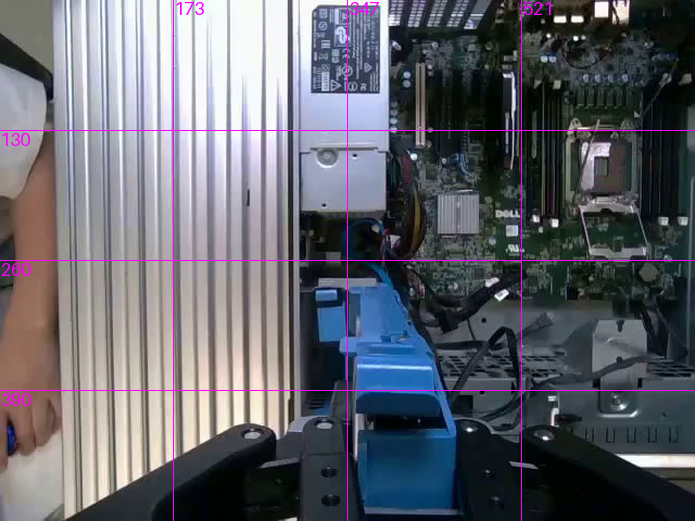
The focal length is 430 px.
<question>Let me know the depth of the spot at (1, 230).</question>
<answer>22.5 inches.</answer>
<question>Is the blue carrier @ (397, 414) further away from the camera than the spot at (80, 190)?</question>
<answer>No.</answer>
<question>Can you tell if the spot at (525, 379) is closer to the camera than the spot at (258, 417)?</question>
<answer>Yes.</answer>
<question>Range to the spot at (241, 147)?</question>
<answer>19.1 inches.</answer>
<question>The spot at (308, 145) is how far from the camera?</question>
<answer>12.3 inches.</answer>
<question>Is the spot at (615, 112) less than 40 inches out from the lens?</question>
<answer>Yes.</answer>
